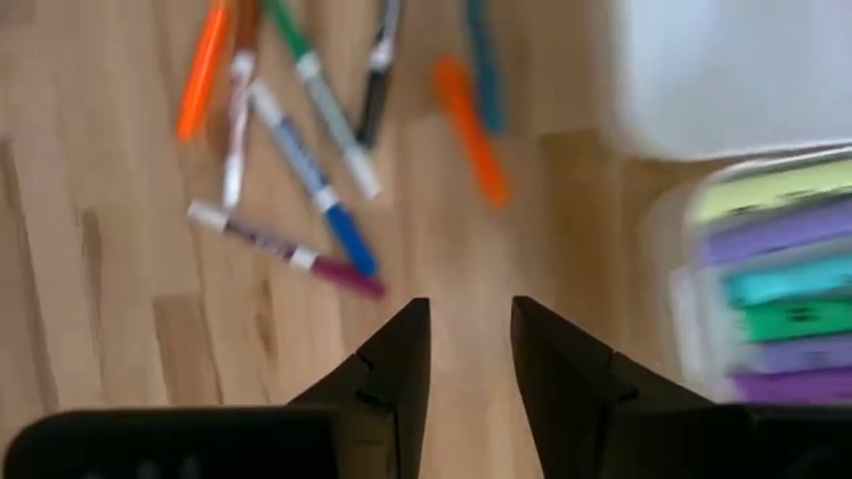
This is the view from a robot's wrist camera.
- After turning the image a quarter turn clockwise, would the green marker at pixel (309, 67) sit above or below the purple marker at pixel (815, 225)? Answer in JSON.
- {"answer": "above"}
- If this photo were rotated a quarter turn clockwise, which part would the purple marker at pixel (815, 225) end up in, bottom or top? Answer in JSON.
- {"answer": "bottom"}
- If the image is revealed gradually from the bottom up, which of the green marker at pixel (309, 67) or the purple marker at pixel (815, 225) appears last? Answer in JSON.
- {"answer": "the green marker"}
